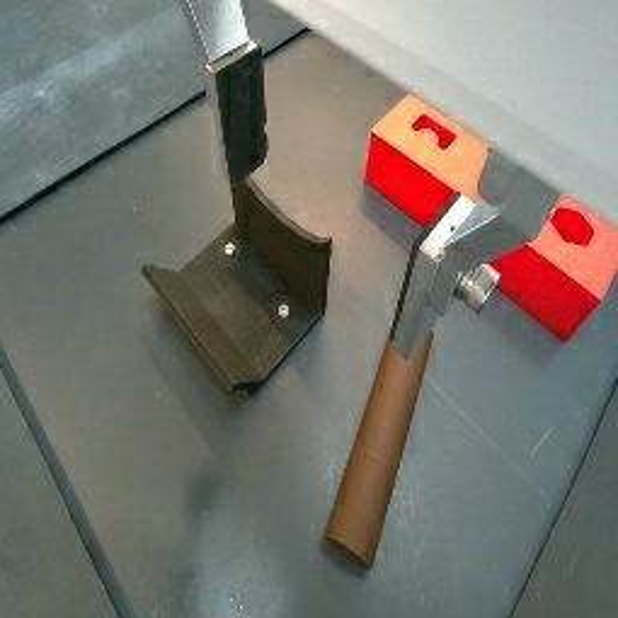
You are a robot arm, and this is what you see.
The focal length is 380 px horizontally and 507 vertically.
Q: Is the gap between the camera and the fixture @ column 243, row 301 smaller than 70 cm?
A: yep
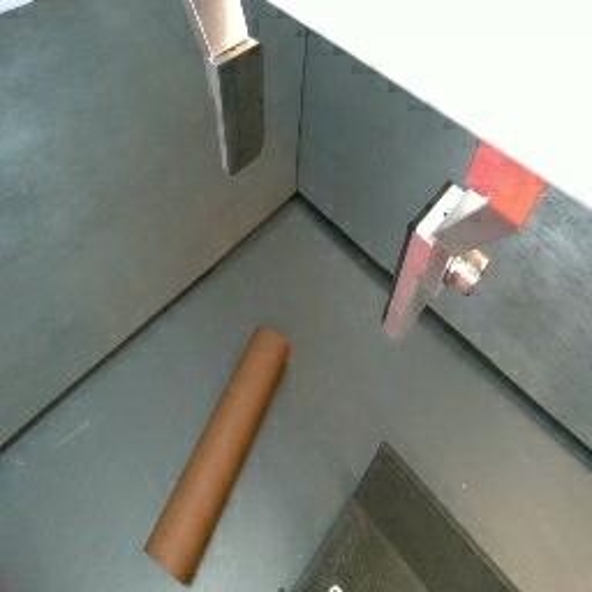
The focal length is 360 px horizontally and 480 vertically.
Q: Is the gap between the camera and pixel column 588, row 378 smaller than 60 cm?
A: yep
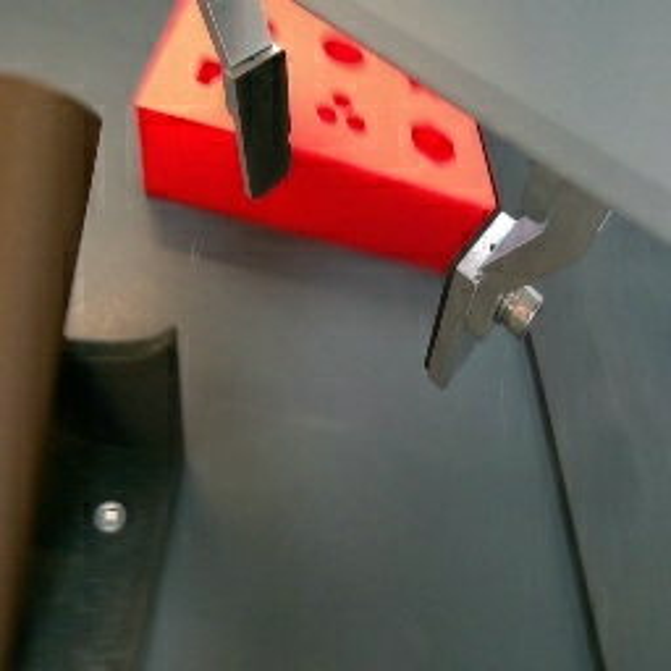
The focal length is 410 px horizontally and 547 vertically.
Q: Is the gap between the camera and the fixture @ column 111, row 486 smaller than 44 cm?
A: yep
